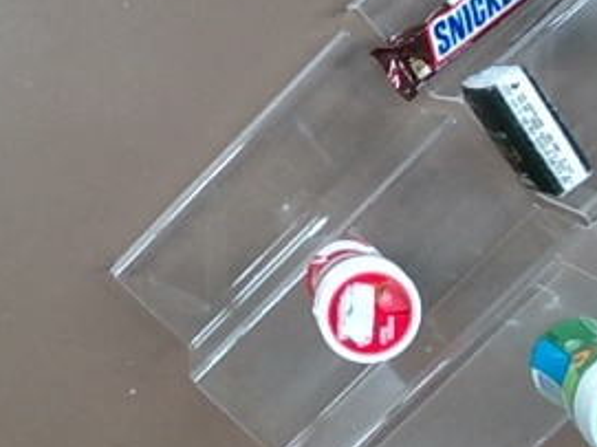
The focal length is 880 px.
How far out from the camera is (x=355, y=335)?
0.416 meters

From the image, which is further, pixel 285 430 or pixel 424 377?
pixel 285 430

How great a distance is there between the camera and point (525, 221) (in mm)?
622

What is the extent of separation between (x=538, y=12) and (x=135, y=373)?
369mm

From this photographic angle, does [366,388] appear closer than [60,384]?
Yes

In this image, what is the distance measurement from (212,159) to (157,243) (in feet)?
0.227

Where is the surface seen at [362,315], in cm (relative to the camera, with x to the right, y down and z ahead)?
(3.0, 4.4, 41.5)

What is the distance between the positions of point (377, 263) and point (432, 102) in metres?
0.209

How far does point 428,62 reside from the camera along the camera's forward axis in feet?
1.671

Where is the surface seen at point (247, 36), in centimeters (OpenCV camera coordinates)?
(-3.5, -12.7, 59.1)

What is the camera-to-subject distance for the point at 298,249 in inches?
23.79

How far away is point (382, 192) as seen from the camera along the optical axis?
603 mm

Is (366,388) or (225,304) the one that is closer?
(366,388)

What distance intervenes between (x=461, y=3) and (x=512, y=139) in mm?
99

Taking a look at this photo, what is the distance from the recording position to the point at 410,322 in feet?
1.374

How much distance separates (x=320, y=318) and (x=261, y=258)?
192 millimetres

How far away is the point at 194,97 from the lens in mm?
594

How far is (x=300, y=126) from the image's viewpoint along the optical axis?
1.966ft

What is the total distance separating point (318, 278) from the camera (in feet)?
1.438

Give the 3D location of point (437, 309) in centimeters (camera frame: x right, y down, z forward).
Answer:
(9.7, 6.0, 62.0)

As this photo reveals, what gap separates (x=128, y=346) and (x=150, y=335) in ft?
0.057
